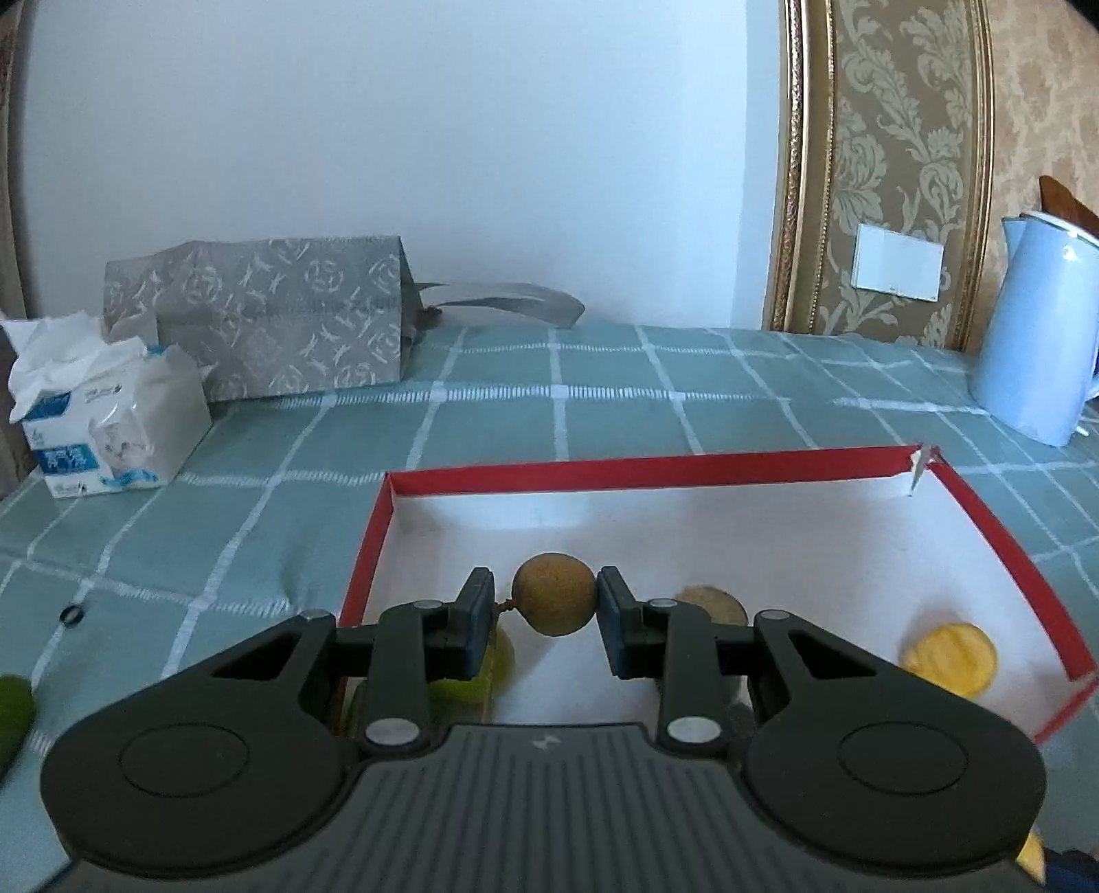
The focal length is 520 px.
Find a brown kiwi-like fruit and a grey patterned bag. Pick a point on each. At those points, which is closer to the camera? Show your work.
Brown kiwi-like fruit: pixel (555, 596), depth ≈ 14.3 cm
Grey patterned bag: pixel (280, 314), depth ≈ 36.8 cm
Comparison: 14.3 < 36.8
Closer to the camera: brown kiwi-like fruit
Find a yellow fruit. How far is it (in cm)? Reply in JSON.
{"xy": [955, 655], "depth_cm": 14.9}
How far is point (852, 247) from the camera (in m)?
0.563
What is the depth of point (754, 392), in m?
0.405
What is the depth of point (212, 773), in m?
0.044
